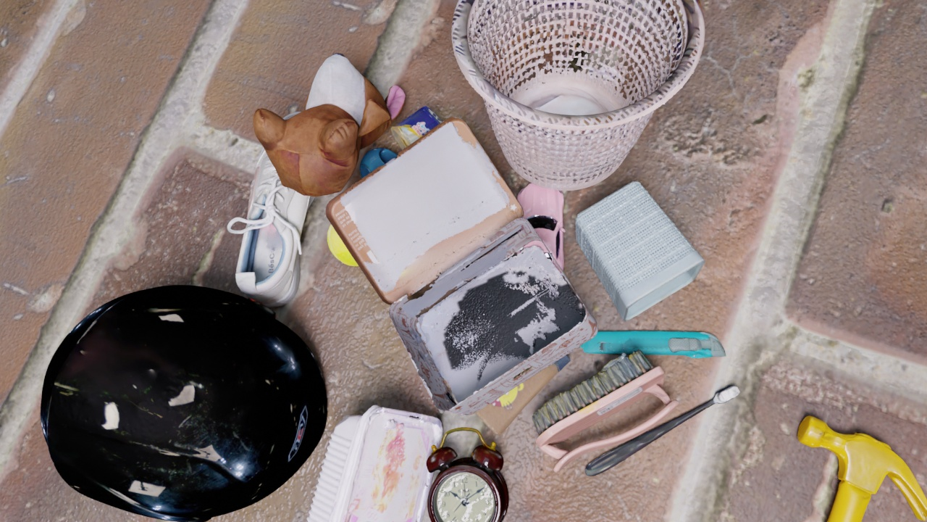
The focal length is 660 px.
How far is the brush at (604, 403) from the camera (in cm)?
67.7
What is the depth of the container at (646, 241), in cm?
69.9
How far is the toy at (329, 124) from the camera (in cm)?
73.6
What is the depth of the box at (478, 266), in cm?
68.5
